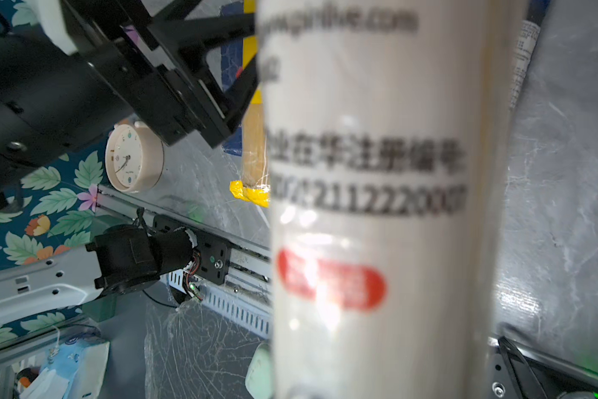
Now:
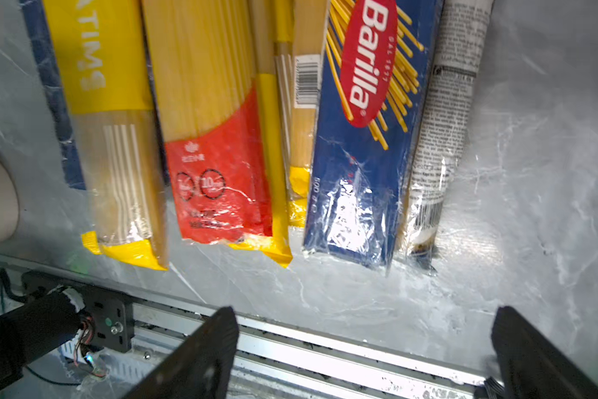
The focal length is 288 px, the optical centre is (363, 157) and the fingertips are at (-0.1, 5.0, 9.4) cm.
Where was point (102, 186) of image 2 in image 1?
[256, 150]
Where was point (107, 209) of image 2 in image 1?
[256, 165]
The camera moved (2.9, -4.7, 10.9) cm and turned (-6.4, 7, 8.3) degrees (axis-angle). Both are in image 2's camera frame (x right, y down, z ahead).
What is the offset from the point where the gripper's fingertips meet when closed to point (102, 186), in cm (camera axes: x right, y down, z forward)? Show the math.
Same point in image 1: (256, 150)
Lens distortion: small
With the camera's turn undone = (256, 150) rotated by (6.4, -7, -8.3) degrees = (211, 136)
Disparity in x = 211 - 102 = 109 px
Pixels from centre = 211 - 363 = -152 px
Depth = (focal length · move right - pixels from centre · move ahead) / disparity = (288 · 2.9 - (-152) · 10.9) / 109 = (835.2 - (-1656.8)) / 109 = 2492 / 109 = 22.9 cm
Right of the camera ≈ -21.0 cm
Down from the camera ≈ 2.2 cm
From the fingertips = (right, down, depth) - fingertips = (-21.0, 2.2, 22.9) - (-0.1, 5.0, 9.4) = (-20.9, -2.8, 13.5) cm
Between the fingers? no
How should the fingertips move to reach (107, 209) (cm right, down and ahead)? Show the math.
Same point in image 1: (256, 165)
Lens distortion: small
With the camera's turn undone = (256, 165) rotated by (6.4, -7, -8.3) degrees = (214, 151)
Disparity in x = 214 - 107 = 107 px
Pixels from centre = 214 - 363 = -149 px
Depth = (focal length · move right - pixels from centre · move ahead) / disparity = (288 · 2.9 - (-149) · 10.9) / 107 = (835.2 - (-1624.1)) / 107 = 2459.3 / 107 = 23.0 cm
Right of the camera ≈ -20.6 cm
Down from the camera ≈ 3.9 cm
From the fingertips = (right, down, depth) - fingertips = (-20.6, 3.9, 23.0) - (-0.1, 5.0, 9.4) = (-20.5, -1.1, 13.6) cm
Between the fingers? no
